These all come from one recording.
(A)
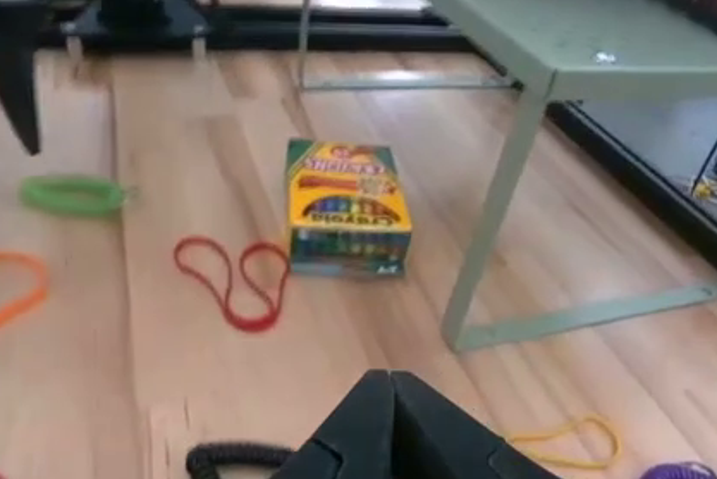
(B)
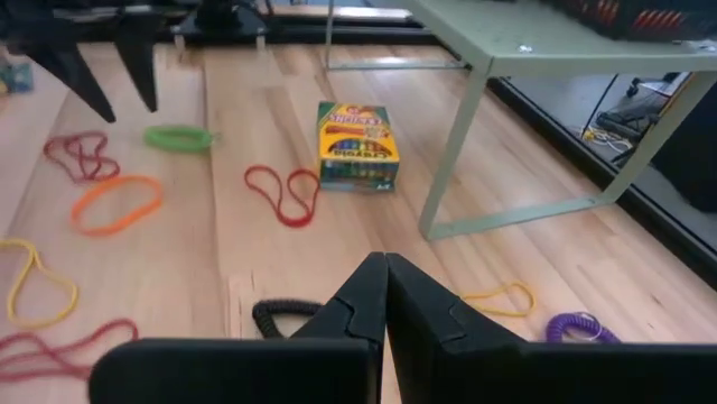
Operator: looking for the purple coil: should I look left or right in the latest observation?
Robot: Right
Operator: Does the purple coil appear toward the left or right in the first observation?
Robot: Right
